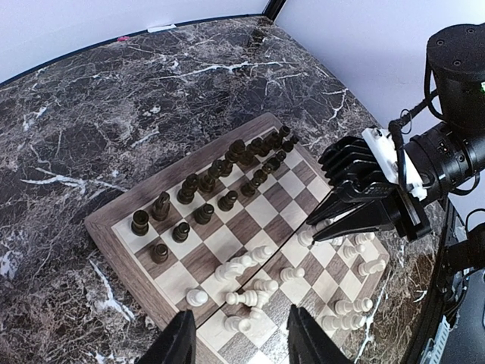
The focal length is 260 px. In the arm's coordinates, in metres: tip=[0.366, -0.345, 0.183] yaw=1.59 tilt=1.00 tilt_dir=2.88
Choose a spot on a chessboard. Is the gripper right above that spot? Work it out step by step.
Chessboard: at (268, 218)
Going straight down, the gripper lands at: (176, 318)
Error right in the image: about 0.091 m
Error up in the image: about 0.110 m
Image right, in the arm's axes = (cos(yaw), sin(yaw)) = (cos(1.59), sin(1.59)) = (-0.019, 1.000)
Image up, in the arm's axes = (-sin(yaw), cos(yaw)) = (-1.000, -0.019)
Move = error right * image right + error up * image up = 0.091 * (-0.019, 1.000) + 0.110 * (-1.000, -0.019) = (-0.112, 0.089) m
Goal = tip + move = (0.366, -0.345) + (-0.112, 0.089) = (0.254, -0.256) m
Distance to move = sqrt((-0.112)^2 + 0.089^2) = 0.143 m
Lined up (within 0.02 m)? 0.143 >= 0.02, so no
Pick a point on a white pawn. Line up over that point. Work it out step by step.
White pawn: at (289, 274)
Going straight down, the gripper lands at: (176, 318)
Error right in the image: about 0.107 m
Error up in the image: about 0.045 m
Image right, in the arm's axes = (cos(yaw), sin(yaw)) = (cos(1.59), sin(1.59)) = (-0.019, 1.000)
Image up, in the arm's axes = (-sin(yaw), cos(yaw)) = (-1.000, -0.019)
Move = error right * image right + error up * image up = 0.107 * (-0.019, 1.000) + 0.045 * (-1.000, -0.019) = (-0.047, 0.106) m
Goal = tip + move = (0.366, -0.345) + (-0.047, 0.106) = (0.319, -0.239) m
Distance to move = sqrt((-0.047)^2 + 0.106^2) = 0.116 m
Lined up before moving (within 0.02 m)? 0.116 >= 0.02, so no
